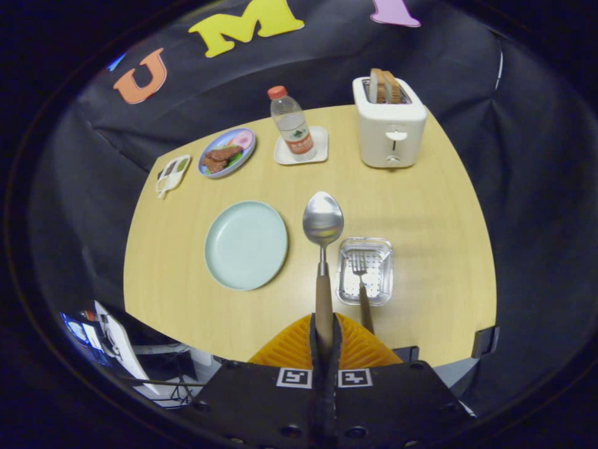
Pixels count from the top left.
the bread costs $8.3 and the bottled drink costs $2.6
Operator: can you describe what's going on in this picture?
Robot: a gripper with orange fingers is holding a spoon over a light wooden table. on the table there's a white toaster with bread in it, a bottle with a red cap, a plate of food, an empty pale green plate and a clear container with a fork. dark fabric hangs around the table, with some big colourful letters on it.
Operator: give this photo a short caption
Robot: a gripper holds up a spoon over a table set with a toaster, plates and a bottle.
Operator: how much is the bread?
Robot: the bread costs $8.3.
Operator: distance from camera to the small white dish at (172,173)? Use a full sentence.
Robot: The z-distance from the camera to the small white dish at (172,173) is 0.602 meters.
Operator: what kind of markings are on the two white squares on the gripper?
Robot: they have black, blocky marker patterns on them, a bit like simple qr codes.
